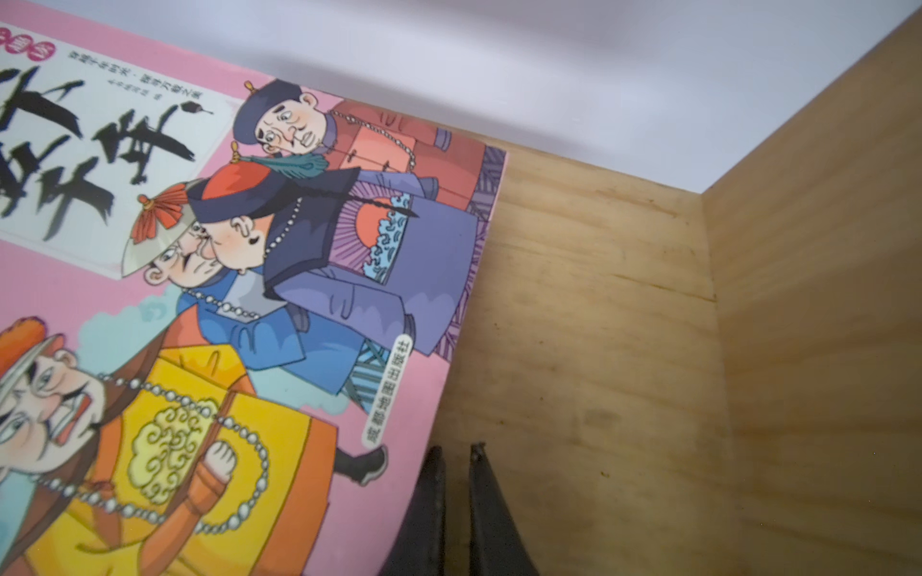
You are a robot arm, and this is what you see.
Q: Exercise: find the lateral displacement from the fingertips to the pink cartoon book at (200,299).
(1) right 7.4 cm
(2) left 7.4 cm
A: 2
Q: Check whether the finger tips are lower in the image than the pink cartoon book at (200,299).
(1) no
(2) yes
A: 2
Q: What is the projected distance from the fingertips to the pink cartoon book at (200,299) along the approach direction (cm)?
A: 1.8 cm
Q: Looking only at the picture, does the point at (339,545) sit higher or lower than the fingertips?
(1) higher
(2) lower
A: 2
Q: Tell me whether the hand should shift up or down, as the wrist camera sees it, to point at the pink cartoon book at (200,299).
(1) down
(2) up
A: 2
